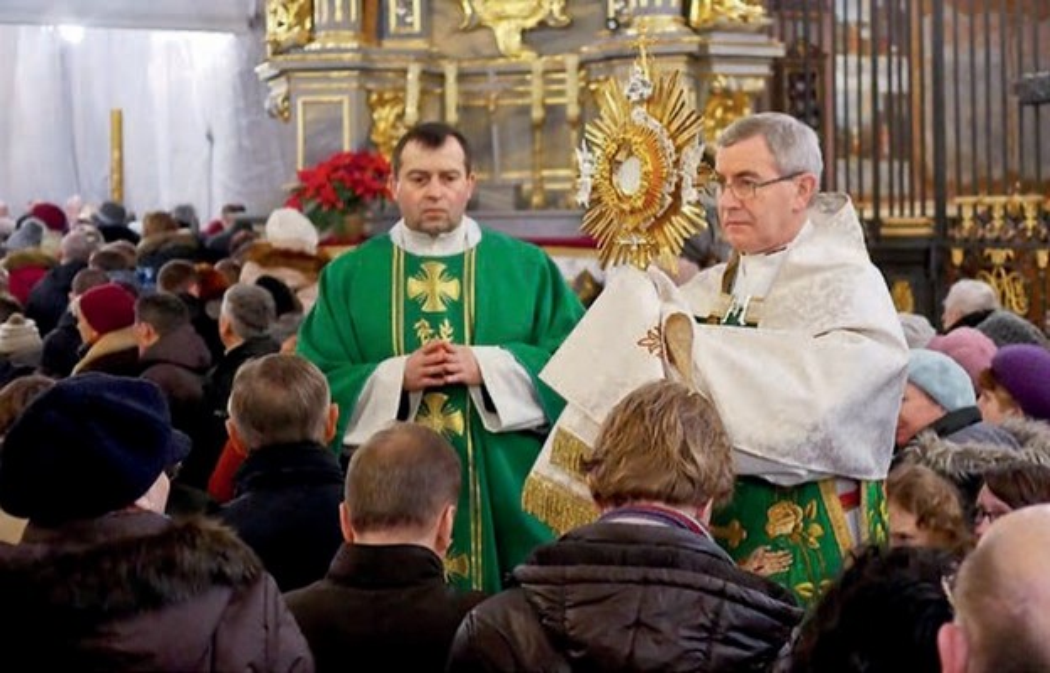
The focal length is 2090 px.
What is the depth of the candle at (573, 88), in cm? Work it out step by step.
Endpoints: (571, 54), (573, 122)
True span ≈ 38.3 cm
Span in pixels = √((573 − 571)² + (122 − 54)²) = 68 px
Distance from the camera = focal length × true span / span in pixels = 2090 × 38.3 / 68 = 1177.2 cm
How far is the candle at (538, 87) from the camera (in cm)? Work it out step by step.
Endpoints: (537, 58), (537, 125)
True span ≈ 38.3 cm
Span in pixels = 125 − 58 = 67 px
Distance from the camera = focal length × true span / span in pixels = 2090 × 38.3 / 67 = 1194.7 cm
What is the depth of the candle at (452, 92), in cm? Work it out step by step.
Endpoints: (450, 60), (451, 124)
True span ≈ 36.5 cm
Span in pixels = √((451 − 450)² + (124 − 60)²) = 64 px
Distance from the camera = focal length × true span / span in pixels = 2090 × 36.5 / 64 = 1192.0 cm
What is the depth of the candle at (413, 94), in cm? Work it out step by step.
Endpoints: (414, 63), (411, 125)
True span ≈ 35.5 cm
Span in pixels = √((414 − 411)² + (125 − 63)²) = 62 px
Distance from the camera = focal length × true span / span in pixels = 2090 × 35.5 / 62 = 1196.7 cm
